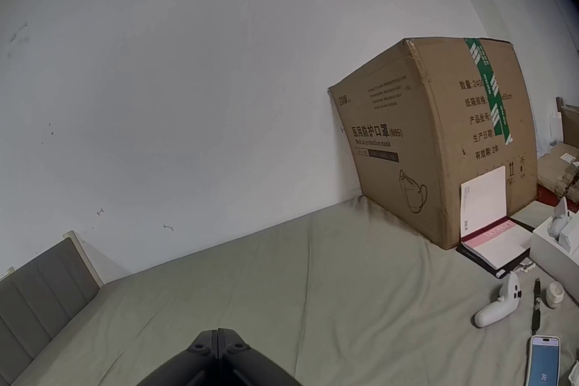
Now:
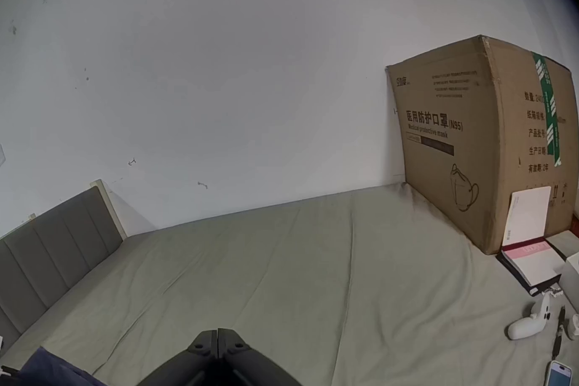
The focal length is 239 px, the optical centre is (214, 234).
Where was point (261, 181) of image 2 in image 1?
[223, 217]
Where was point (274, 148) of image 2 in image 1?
[230, 185]
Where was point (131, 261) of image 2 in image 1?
[107, 308]
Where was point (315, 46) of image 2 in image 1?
[258, 81]
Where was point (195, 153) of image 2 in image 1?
[158, 197]
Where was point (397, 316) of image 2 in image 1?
[353, 328]
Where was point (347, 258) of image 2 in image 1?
[304, 280]
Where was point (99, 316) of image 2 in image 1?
[80, 361]
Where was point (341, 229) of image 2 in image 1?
[299, 253]
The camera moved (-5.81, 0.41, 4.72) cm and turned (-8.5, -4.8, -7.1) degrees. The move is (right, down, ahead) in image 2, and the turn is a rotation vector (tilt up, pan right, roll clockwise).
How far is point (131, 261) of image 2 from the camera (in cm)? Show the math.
In image 1: (107, 308)
Lens distortion: too large to triangulate
Estimated depth ≈ 98.8 cm
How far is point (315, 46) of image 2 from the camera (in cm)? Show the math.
In image 1: (258, 81)
Lens distortion: too large to triangulate
Estimated depth ≈ 69.5 cm
